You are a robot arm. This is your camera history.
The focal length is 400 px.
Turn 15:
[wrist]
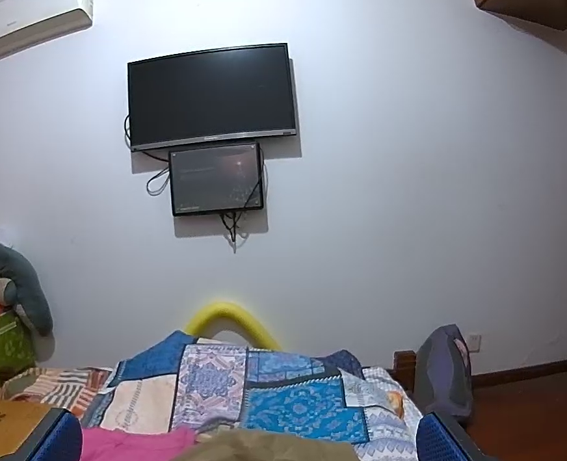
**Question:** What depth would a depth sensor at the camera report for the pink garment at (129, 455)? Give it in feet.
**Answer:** 2.1 feet

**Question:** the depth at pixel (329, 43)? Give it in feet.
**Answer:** 5.7 feet

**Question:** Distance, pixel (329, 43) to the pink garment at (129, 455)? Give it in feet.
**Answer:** 5.9 feet

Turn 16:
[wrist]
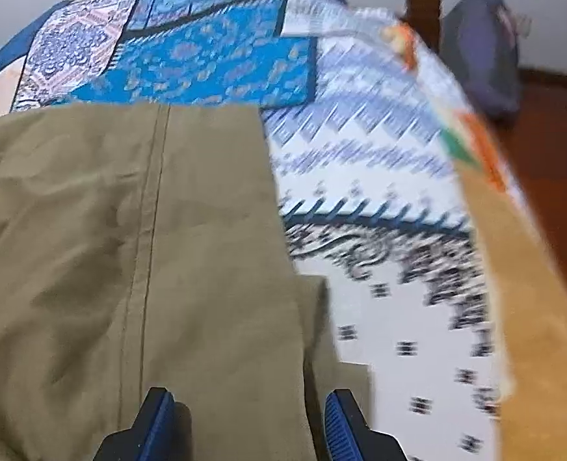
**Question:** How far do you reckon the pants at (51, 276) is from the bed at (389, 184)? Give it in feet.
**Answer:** 0.6 feet

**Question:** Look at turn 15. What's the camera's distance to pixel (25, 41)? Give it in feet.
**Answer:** 5.5 feet

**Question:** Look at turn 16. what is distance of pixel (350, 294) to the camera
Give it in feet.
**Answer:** 0.6 feet

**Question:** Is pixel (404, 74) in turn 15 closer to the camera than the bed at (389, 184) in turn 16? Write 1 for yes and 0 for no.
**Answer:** 0

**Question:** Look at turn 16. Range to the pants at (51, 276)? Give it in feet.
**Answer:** 0.5 feet

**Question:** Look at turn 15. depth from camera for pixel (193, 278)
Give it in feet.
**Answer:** 5.8 feet

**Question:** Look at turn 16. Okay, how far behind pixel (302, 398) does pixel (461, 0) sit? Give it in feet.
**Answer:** 3.3 feet

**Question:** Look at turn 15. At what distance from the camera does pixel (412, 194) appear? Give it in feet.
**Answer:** 5.9 feet

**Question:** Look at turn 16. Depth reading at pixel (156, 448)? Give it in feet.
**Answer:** 0.3 feet

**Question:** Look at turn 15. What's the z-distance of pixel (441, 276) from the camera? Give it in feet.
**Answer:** 5.9 feet

